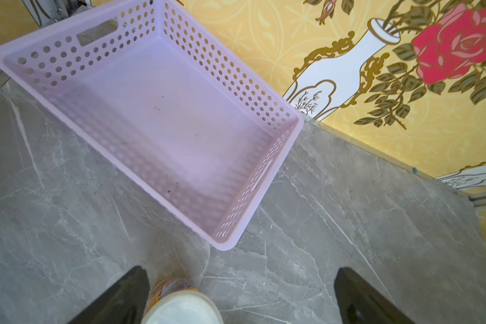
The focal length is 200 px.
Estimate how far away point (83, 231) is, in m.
0.258
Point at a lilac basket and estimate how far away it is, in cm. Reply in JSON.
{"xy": [153, 91], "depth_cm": 36.1}
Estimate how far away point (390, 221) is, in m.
0.456
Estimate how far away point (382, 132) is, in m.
0.503
